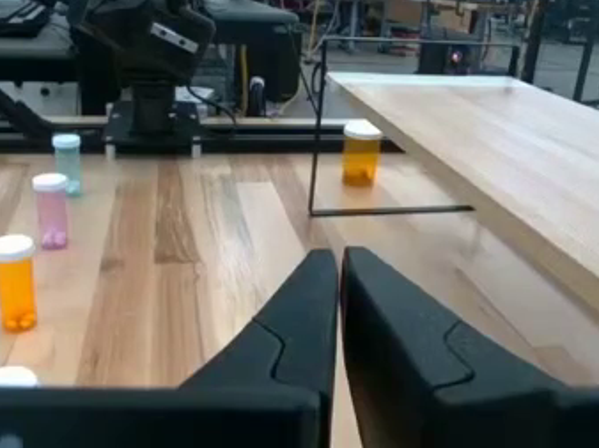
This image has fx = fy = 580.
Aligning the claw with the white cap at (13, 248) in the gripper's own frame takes 7.3 inches to the left and 4.6 inches down.
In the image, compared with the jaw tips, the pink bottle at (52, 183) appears higher.
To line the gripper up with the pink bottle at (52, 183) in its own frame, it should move 8.0 inches to the left and 4.6 inches down.
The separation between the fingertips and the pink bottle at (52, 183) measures 16.3 inches.
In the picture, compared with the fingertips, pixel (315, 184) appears higher.
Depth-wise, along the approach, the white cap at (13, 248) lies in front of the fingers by 9.0 inches.
